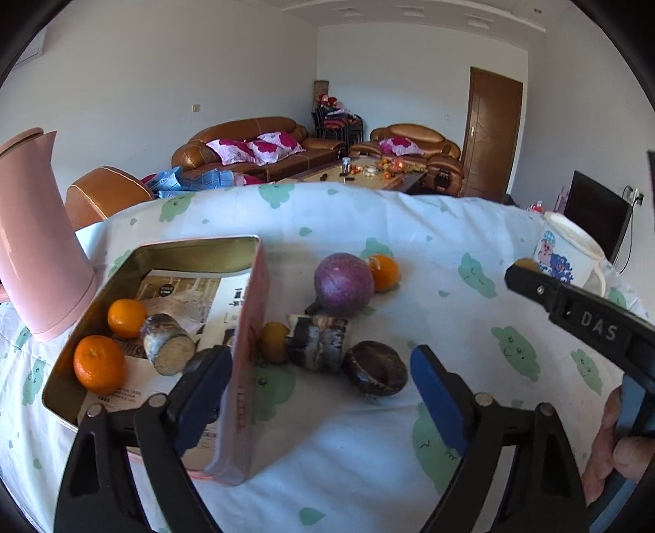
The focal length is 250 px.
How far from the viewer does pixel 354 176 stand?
1682mm

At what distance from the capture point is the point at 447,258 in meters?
0.271

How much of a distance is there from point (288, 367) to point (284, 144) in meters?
2.928

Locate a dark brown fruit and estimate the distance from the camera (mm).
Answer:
(375, 367), 143 mm

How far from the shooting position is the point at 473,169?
325.6 cm

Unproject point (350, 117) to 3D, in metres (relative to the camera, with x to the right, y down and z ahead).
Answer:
(0.473, -2.581, 3.351)

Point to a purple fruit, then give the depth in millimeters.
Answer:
(344,285), 187 millimeters

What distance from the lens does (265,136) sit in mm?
2507

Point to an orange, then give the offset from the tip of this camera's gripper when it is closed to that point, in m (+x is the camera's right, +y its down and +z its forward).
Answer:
[384,272], offset (0.059, -0.042, 0.095)

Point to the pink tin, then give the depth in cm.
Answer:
(242,390), 12.8 cm

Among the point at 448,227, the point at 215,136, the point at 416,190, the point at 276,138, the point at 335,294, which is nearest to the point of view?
the point at 335,294

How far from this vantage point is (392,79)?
9.659 ft

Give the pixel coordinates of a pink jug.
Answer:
(37, 254)

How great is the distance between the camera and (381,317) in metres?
0.213

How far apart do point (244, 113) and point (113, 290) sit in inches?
129.67

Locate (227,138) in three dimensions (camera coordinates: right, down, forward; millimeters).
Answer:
(-984, -1504, 2218)

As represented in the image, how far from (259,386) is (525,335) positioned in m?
0.250

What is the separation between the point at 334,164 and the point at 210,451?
7.242 ft

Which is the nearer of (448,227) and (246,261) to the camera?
(246,261)

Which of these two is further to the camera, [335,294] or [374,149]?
[374,149]

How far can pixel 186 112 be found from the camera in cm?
192.8

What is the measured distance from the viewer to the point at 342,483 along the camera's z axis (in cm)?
10.7
